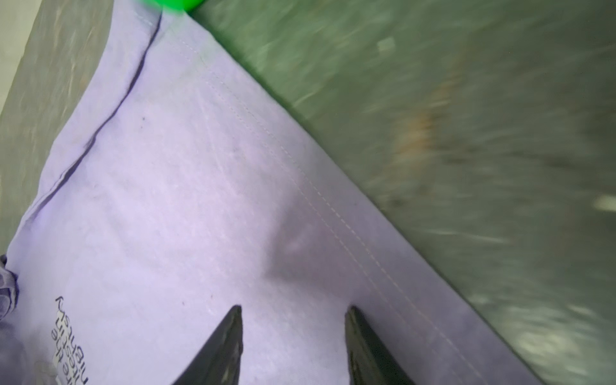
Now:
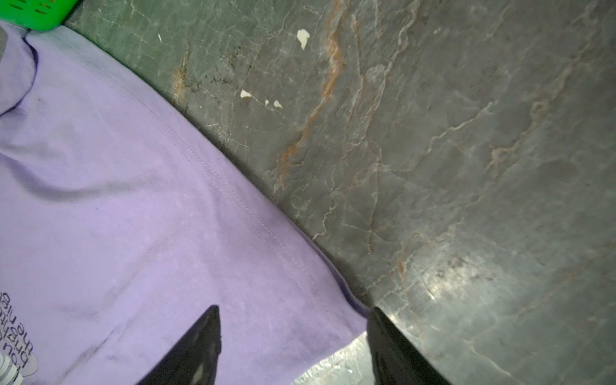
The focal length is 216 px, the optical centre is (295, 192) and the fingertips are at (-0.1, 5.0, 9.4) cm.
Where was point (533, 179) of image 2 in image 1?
out of view
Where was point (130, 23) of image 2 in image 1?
[324, 13]
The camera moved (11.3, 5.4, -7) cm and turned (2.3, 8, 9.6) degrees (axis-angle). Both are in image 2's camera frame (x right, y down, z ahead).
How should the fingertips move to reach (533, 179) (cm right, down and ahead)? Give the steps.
Match in image 1: out of view, so can't triangulate
Depth ≈ 9.9 cm
Right of the camera = (x - centre x) × depth / focal length = (533 - 295) × 9.9 / 216 = 10.9 cm
Down from the camera = (y - centre y) × depth / focal length = (179 - 192) × 9.9 / 216 = -0.6 cm
From the fingertips = (right, down, depth) - fingertips = (10.9, -0.6, 9.9) - (-0.1, 5.0, 9.4) = (11.0, -5.6, 0.5) cm
If I closed now, would that point be between the fingertips? no
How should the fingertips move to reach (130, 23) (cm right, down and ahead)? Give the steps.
Match in image 1: (324, 13)
Lens distortion: small
Without the rotation = (324, 13) rotated by (-2.3, -8, -9.6) degrees = (265, 27)
Parallax in x = 265 - 130 = 135 px
Pixels from centre = 265 - 295 = -30 px
Depth = (focal length × move right - pixels from centre × move ahead) / parallax = (216 × 11.3 - (-30) × (-7)) / 135 = (2440.8 - 210) / 135 = 2230.8 / 135 = 16.5 cm
Right of the camera ≈ -12.5 cm
Down from the camera ≈ -12.1 cm
From the fingertips = (right, down, depth) - fingertips = (-12.5, -12.1, 16.5) - (-0.1, 5.0, 9.4) = (-12.4, -17.1, 7.1) cm
If I closed now, would that point be between the fingertips? no
